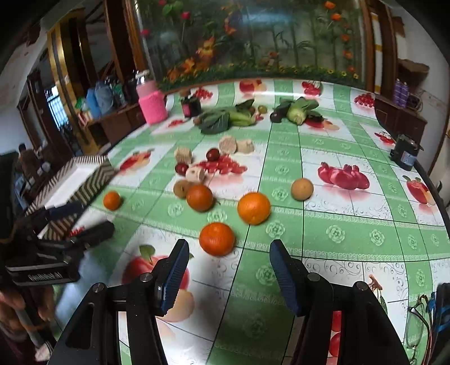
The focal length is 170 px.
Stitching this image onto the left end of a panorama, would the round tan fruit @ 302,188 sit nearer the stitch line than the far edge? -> yes
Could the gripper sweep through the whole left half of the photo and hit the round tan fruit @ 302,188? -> no
